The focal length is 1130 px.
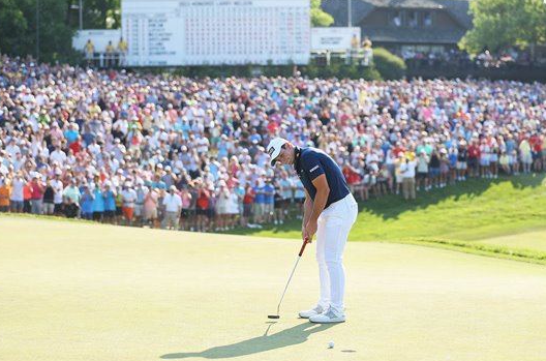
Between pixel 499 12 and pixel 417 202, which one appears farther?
pixel 499 12

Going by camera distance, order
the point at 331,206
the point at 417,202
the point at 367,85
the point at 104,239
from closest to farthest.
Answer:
the point at 331,206
the point at 104,239
the point at 417,202
the point at 367,85

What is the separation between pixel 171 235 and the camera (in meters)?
21.7

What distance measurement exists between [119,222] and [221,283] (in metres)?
17.5

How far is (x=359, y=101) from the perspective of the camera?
145 ft

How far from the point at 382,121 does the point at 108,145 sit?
37.6ft

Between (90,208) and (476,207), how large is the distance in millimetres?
14163

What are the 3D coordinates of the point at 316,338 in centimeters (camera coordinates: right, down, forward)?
(41, 147, 1057)

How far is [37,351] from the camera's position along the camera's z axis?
9.60 metres

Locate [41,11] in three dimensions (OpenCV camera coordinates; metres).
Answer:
(-10.74, -7.83, 52.85)

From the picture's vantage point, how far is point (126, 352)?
960 centimetres

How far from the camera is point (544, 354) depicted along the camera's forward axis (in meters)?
9.58

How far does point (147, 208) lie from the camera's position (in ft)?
103

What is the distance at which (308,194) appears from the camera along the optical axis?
12.0m

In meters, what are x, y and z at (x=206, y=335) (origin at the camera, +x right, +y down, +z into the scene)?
(-0.61, 1.43, 10.44)

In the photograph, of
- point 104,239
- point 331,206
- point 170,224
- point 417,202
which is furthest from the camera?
point 417,202

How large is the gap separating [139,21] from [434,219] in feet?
64.7

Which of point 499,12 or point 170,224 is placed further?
point 499,12

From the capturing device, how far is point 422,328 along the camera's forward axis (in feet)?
35.7

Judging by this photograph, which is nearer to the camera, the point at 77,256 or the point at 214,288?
the point at 214,288

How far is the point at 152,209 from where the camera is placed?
103 ft

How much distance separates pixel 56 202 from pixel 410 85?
71.2 ft

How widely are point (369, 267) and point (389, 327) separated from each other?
7.16 metres
